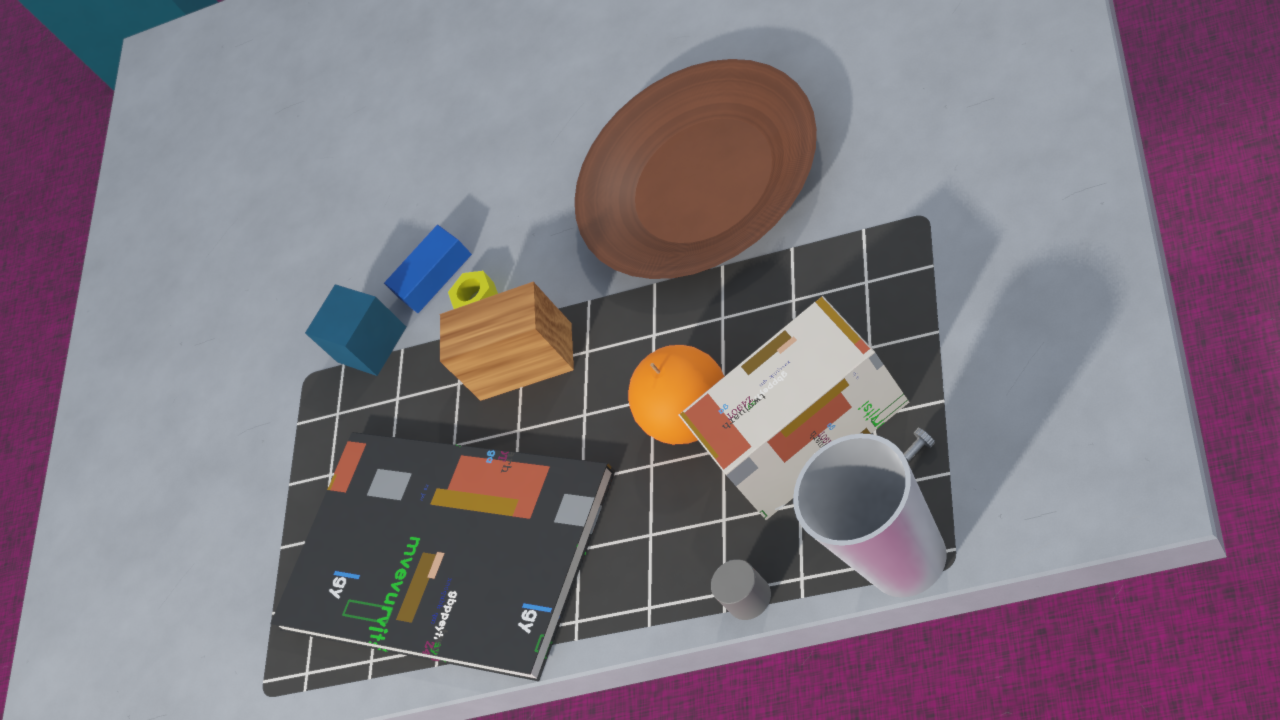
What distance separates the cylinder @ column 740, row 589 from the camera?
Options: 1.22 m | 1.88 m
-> 1.22 m
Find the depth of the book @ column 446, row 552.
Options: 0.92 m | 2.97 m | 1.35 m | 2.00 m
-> 1.35 m
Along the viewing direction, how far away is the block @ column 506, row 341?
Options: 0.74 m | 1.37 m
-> 1.37 m
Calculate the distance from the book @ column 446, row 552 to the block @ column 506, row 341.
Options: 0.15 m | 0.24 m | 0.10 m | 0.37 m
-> 0.15 m
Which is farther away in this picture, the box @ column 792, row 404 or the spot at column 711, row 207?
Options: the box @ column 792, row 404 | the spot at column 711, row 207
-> the spot at column 711, row 207
